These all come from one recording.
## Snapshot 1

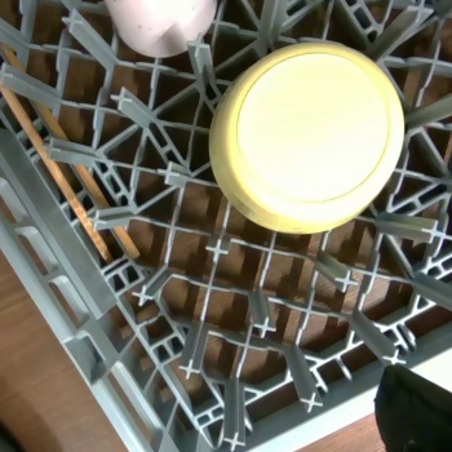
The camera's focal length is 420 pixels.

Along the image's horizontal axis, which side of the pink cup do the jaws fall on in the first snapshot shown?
right
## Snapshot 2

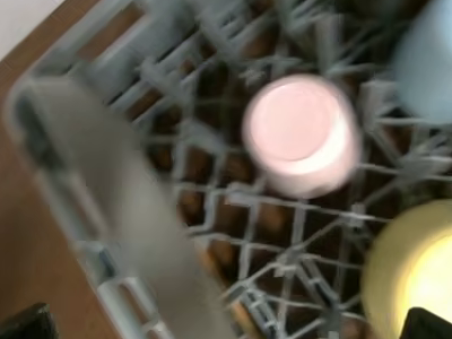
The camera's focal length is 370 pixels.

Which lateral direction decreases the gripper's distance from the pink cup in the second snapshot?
right
